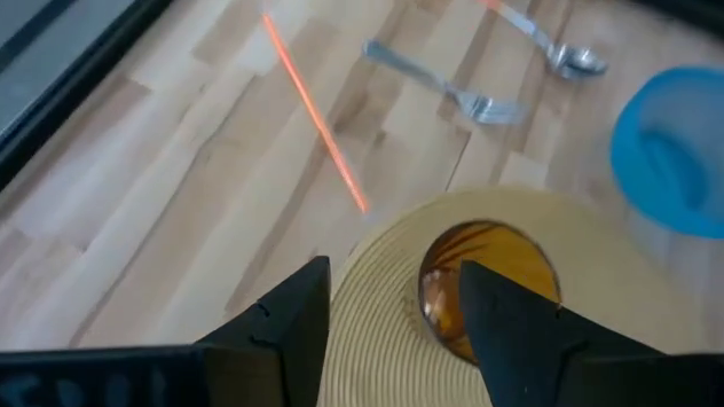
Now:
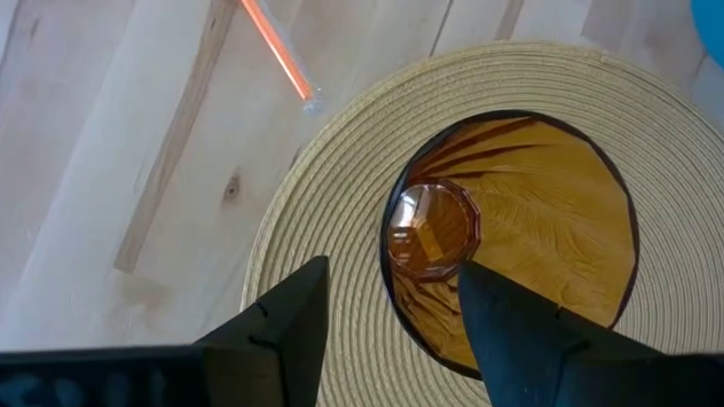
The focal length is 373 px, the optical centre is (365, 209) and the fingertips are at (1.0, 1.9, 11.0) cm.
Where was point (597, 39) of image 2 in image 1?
[555, 188]
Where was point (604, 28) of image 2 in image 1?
[559, 181]
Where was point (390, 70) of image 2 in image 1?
[419, 198]
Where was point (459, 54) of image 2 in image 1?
[463, 191]
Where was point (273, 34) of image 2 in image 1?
[348, 172]
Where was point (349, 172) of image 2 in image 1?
[389, 260]
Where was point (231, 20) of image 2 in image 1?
[323, 160]
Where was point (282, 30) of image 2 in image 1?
[354, 169]
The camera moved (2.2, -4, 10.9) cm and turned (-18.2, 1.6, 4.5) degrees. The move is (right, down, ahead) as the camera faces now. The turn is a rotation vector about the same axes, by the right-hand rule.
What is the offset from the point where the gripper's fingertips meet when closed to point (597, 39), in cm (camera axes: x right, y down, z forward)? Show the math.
Match in image 1: (555, 188)
Lens distortion: small
With the camera's turn undone = (555, 188) rotated by (18.2, -1.6, -4.5) degrees = (549, 48)
Parallax in x = 549 − 597 = -48 px
Pixels from centre = 549 − 365 = 184 px
Depth = (focal length × move right − pixels from centre × move ahead) ÷ parallax = (373 × 2.2 − 184 × 10.9) ÷ (-48) = (820.6 − 2005.6) ÷ (-48) = -1185 ÷ (-48) = 24.7 cm
Right of the camera ≈ 15.6 cm
Down from the camera ≈ -11.5 cm
From the fingertips = (right, down, depth) − fingertips = (15.6, -11.5, 24.7) − (1.0, 1.9, 11.0) = (14.6, -13.4, 13.7) cm
Between the fingers? no
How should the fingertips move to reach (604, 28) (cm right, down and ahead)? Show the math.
Match in image 1: (559, 181)
Lens distortion: small
With the camera's turn undone = (559, 181) rotated by (18.2, -1.6, -4.5) degrees = (554, 40)
Parallax in x = 554 − 604 = -50 px
Pixels from centre = 554 − 365 = 189 px
Depth = (focal length × move right − pixels from centre × move ahead) ÷ parallax = (373 × 2.2 − 189 × 10.9) ÷ (-50) = (820.6 − 2060.1) ÷ (-50) = -1239.5 ÷ (-50) = 24.8 cm
Right of the camera ≈ 16.2 cm
Down from the camera ≈ -12.3 cm
From the fingertips = (right, down, depth) − fingertips = (16.2, -12.3, 24.8) − (1.0, 1.9, 11.0) = (15.2, -14.2, 13.8) cm
Between the fingers? no
